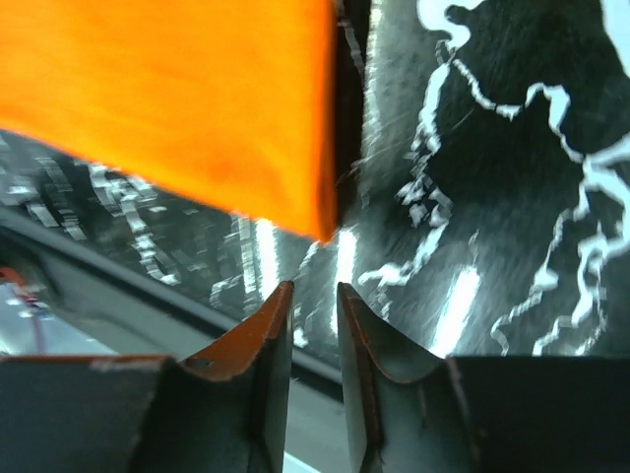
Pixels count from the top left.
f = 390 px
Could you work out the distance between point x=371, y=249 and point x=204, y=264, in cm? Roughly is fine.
11 cm
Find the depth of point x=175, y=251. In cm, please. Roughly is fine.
23 cm
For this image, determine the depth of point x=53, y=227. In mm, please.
303 mm
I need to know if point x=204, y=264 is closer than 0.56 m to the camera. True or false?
true
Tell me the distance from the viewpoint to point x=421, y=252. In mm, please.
148 mm
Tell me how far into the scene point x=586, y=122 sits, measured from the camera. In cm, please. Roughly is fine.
10 cm
